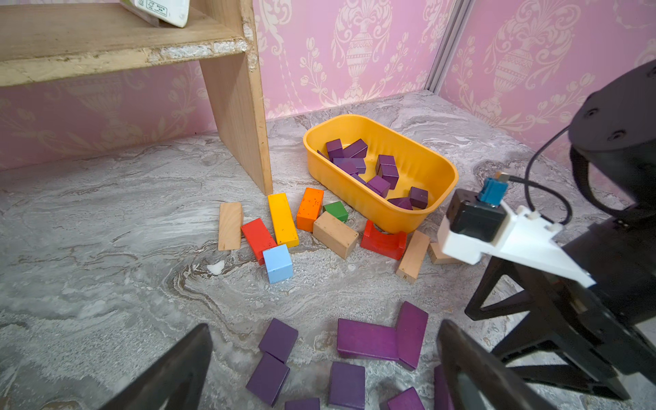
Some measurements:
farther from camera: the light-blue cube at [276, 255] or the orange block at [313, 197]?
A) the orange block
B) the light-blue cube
A
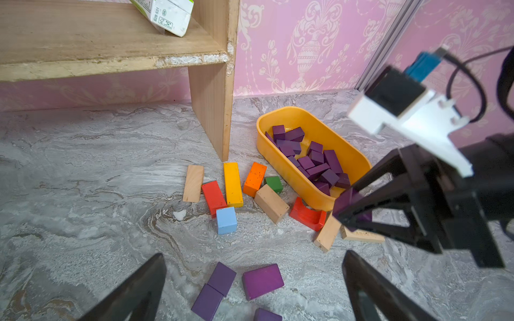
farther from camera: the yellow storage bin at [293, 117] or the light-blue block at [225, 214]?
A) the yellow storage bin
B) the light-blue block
A
